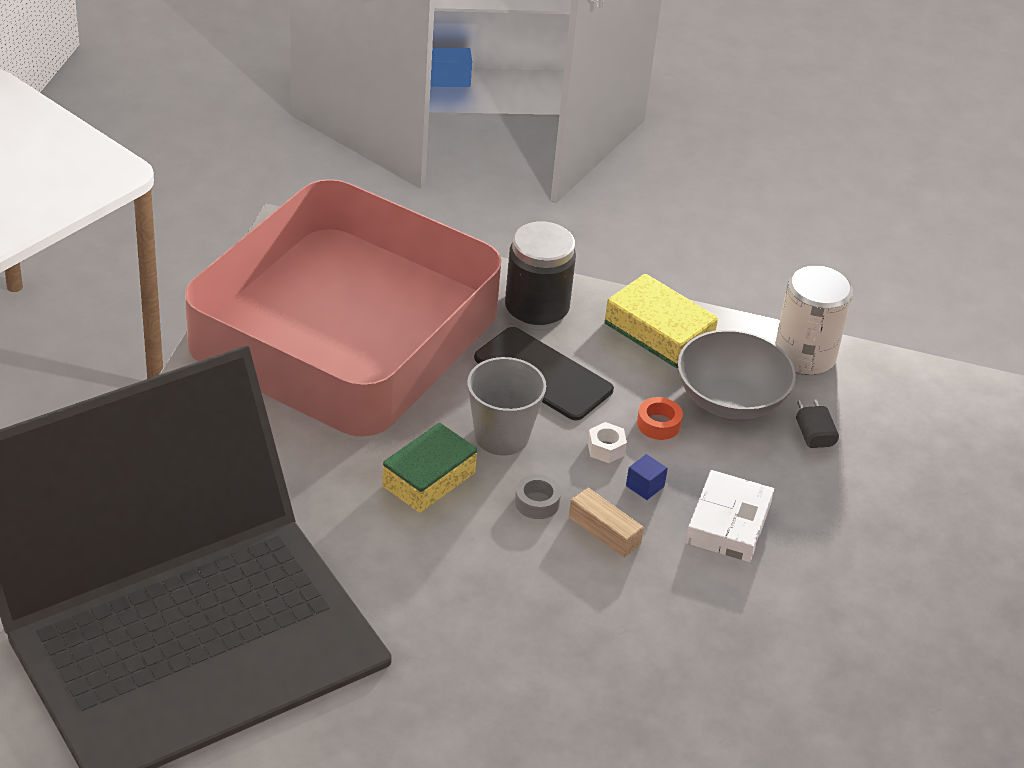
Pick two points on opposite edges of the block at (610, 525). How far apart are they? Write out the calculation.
Physical span ≈ 8.4 cm
Edge pixels: (573, 498), (638, 545)
Span in the image = √((638 - 573)² + (545 - 498)²) = 80 px
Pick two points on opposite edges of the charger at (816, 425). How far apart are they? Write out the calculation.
Physical span ≈ 4.8 cm
Edge pixels: (809, 407), (825, 446)
Span in the image = √((825 - 809)² + (446 - 407)²) = 42 px
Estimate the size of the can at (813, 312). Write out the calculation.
Physical span ≈ 12.6 cm
Edge pixels: (799, 373), (825, 267)
Span in the image = √((825 - 799)² + (373 - 267)²) = 109 px
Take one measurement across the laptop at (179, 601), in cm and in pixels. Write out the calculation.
Physical span ≈ 35.5 cm
Edge pixels: (91, 398), (236, 732)
Span in the image = √((236 - 91)² + (732 - 398)²) = 364 px
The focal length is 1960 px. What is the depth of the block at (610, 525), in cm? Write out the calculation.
Depth = focal length · physical span / span in the image = 1960 · 8.4 / 80 = 205.8 cm
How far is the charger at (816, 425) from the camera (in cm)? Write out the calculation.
Depth = focal length · physical span / span in the image = 1960 · 4.8 / 42 = 224.0 cm
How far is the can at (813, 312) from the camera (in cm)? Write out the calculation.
Depth = focal length · physical span / span in the image = 1960 · 12.6 / 109 = 226.6 cm
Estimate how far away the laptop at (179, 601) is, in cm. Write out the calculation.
Depth = focal length · physical span / span in the image = 1960 · 35.5 / 364 = 191.2 cm
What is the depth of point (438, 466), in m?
2.07
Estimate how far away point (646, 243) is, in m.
3.75
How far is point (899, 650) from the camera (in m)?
1.98
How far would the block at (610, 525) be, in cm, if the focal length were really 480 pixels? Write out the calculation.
Depth = focal length · physical span / span in the image = 480 · 8.4 / 80 = 50.4 cm
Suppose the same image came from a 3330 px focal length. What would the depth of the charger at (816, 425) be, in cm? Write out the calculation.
Depth = focal length · physical span / span in the image = 3330 · 4.8 / 42 = 380.6 cm
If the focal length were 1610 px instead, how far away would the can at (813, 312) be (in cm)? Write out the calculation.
Depth = focal length · physical span / span in the image = 1610 · 12.6 / 109 = 186.1 cm
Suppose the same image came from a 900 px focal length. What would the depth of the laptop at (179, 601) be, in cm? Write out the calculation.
Depth = focal length · physical span / span in the image = 900 · 35.5 / 364 = 87.8 cm
